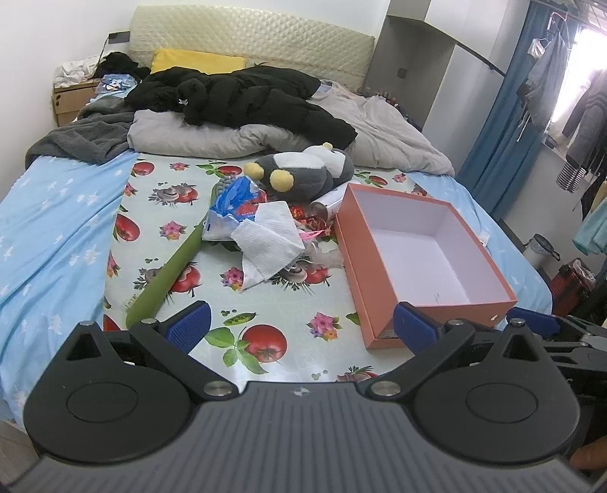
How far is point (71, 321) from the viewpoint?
1.086ft

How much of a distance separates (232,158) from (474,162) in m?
2.461

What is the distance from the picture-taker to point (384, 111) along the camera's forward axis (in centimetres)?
138.9

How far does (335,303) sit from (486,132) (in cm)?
258.2

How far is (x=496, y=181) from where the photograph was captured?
6.894ft

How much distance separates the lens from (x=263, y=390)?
0.058 metres

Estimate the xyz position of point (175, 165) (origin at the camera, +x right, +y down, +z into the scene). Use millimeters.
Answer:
(-361, -207, 728)

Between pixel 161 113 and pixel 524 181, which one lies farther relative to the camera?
pixel 524 181

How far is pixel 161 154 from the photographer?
2.489 feet

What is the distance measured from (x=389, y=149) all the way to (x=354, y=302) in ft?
2.420

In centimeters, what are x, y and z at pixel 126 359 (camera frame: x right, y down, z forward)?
(-6.1, 4.2, 7.8)

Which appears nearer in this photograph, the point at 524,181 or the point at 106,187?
the point at 106,187

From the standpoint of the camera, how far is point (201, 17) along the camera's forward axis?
4.651ft

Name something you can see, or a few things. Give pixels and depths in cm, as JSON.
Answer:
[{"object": "empty orange cardboard box", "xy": [425, 250], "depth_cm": 69.9}, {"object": "long green soft stick", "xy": [166, 273], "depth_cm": 44.5}, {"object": "crumpled white paper towel", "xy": [271, 237], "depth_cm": 51.5}]

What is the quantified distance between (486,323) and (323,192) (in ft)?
1.632

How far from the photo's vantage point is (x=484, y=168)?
2.275 metres

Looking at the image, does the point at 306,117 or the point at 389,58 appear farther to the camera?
the point at 389,58

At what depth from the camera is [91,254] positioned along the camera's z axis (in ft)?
1.449
